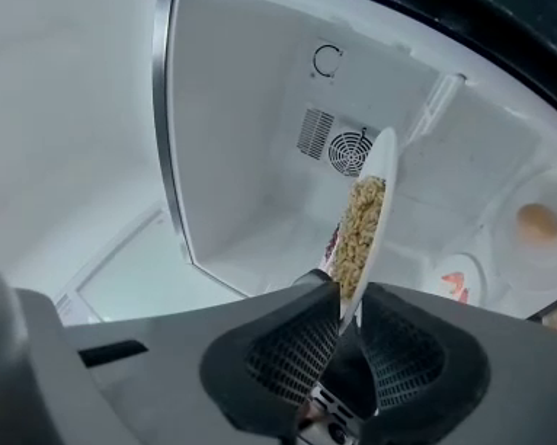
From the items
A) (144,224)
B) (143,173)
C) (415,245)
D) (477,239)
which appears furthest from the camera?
(143,173)

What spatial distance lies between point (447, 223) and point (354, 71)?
31.3 cm

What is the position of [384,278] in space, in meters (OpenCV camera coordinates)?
(0.194, 0.114, 0.388)

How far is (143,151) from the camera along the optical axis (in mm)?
1940

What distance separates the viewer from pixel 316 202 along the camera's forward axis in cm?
44.0

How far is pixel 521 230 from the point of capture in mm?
163

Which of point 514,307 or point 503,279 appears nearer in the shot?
point 514,307

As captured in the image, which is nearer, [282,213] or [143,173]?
[282,213]

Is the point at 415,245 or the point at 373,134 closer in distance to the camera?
the point at 373,134

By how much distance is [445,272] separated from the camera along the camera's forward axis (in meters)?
0.312

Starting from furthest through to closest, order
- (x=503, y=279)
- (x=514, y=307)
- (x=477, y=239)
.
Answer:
(x=477, y=239) > (x=503, y=279) > (x=514, y=307)

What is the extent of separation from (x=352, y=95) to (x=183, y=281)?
1.613 m

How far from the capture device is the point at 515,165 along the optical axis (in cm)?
19.2

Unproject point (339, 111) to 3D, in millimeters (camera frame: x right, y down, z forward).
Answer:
(86, -167, 294)

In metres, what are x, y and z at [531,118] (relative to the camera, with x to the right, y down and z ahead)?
(0.136, -0.052, 0.059)

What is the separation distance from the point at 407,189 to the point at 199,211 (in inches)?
12.68

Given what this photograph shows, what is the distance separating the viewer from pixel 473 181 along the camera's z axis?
25.1 centimetres

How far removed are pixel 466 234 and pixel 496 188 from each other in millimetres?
105

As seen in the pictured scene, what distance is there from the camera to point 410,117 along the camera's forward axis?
0.244m

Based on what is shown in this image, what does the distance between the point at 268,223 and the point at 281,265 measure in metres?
0.091

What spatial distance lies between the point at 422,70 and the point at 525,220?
236 millimetres

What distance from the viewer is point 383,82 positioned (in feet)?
0.765

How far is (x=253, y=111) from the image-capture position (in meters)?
0.268
